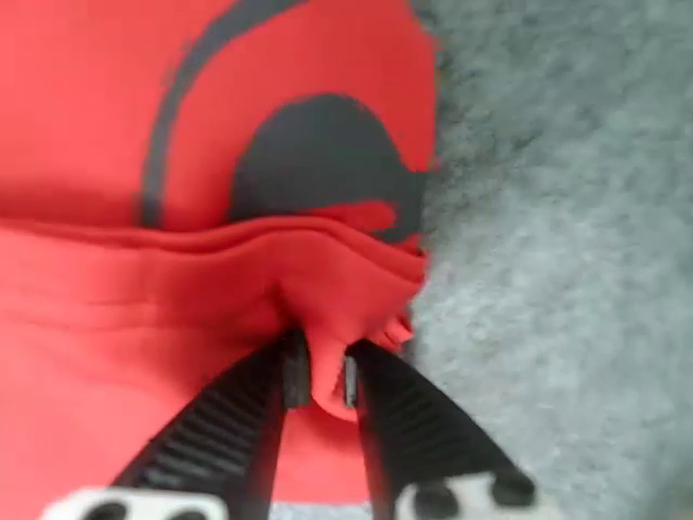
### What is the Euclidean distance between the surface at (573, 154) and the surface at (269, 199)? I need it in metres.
0.077 m

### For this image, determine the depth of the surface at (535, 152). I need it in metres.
0.123 m

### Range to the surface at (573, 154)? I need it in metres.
0.124 m

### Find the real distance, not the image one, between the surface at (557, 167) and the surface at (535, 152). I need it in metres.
0.007 m

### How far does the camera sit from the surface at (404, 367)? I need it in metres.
0.114 m

